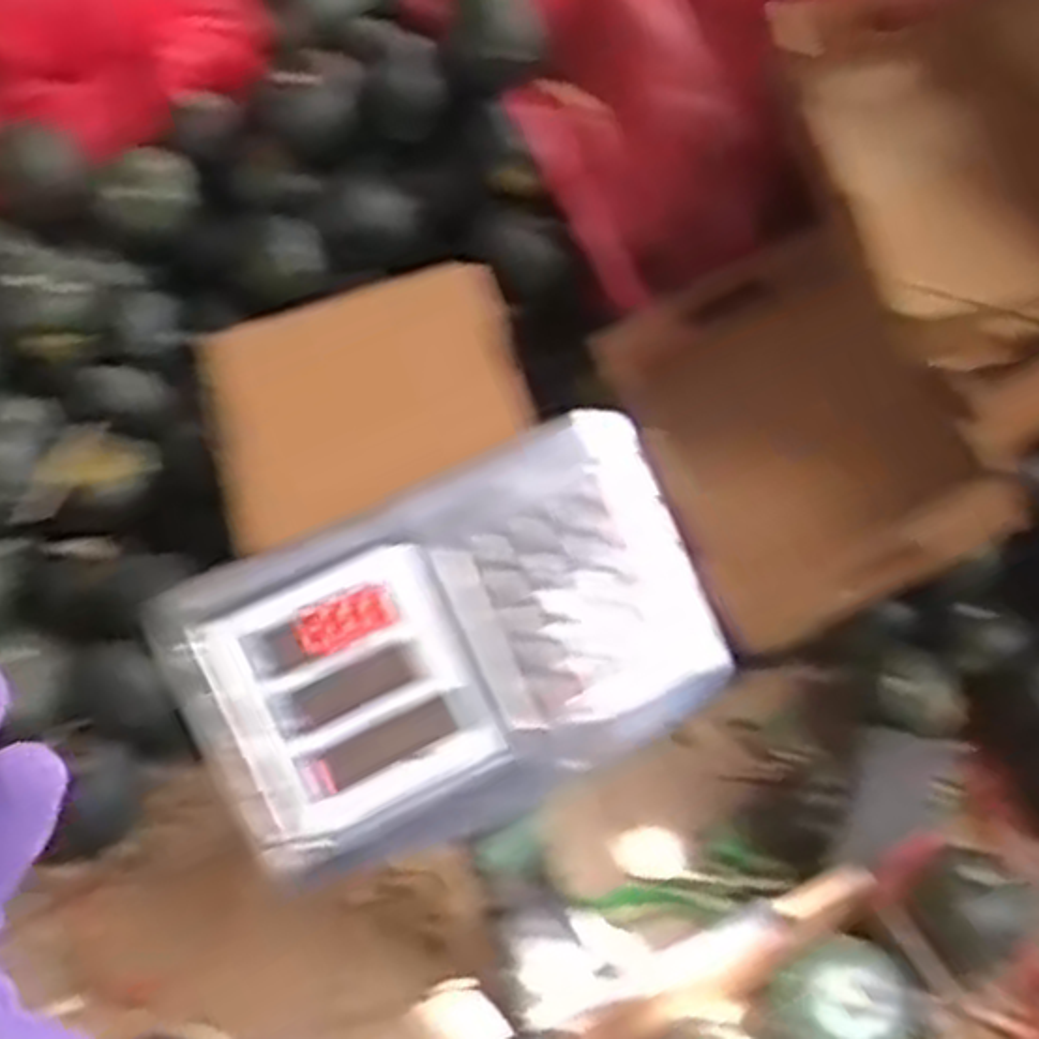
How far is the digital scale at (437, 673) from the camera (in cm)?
70.6
